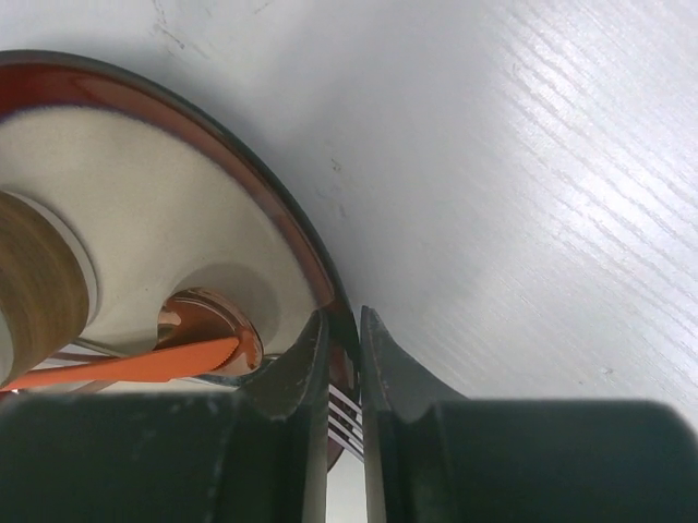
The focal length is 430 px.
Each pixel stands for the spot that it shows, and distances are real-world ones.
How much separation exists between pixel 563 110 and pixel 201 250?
4.81 inches

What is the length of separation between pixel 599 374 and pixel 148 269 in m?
0.166

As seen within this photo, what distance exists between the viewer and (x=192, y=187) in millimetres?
142

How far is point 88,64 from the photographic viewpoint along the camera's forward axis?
0.133m

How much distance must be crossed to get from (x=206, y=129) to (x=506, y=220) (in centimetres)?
9.7

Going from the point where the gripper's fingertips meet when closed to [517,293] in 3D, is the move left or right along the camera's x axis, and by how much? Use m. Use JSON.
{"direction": "right", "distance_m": 0.056}

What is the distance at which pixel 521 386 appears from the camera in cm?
15.5

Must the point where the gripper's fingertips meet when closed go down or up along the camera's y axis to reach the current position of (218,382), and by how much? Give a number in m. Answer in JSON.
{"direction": "down", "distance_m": 0.029}

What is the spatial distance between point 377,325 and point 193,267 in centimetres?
7.3

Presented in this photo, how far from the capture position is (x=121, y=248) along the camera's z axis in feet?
0.521

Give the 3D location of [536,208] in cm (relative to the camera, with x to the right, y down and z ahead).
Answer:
(5.6, -1.8, 12.7)

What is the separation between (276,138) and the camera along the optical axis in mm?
134

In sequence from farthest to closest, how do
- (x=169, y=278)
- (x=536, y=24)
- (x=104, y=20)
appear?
(x=169, y=278), (x=104, y=20), (x=536, y=24)

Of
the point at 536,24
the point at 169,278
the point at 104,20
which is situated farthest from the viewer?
the point at 169,278

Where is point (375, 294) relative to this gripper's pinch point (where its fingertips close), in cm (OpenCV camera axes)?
(1.0, -0.8, 0.1)

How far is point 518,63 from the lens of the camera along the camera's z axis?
0.367 feet

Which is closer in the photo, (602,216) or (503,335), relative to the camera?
(602,216)

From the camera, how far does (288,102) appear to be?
0.129 metres

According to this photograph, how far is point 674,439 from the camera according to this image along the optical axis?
0.031 m

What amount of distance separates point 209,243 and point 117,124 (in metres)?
0.048

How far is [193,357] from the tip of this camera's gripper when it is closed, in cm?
6.4

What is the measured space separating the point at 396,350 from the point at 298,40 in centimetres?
9.1

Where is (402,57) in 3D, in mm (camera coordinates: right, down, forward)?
(15, -58, 117)

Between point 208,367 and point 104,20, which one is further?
point 208,367

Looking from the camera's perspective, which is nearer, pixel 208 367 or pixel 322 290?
pixel 322 290

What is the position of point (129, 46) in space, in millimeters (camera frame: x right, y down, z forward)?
(-69, -69, 132)

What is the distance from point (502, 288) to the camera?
5.50 inches
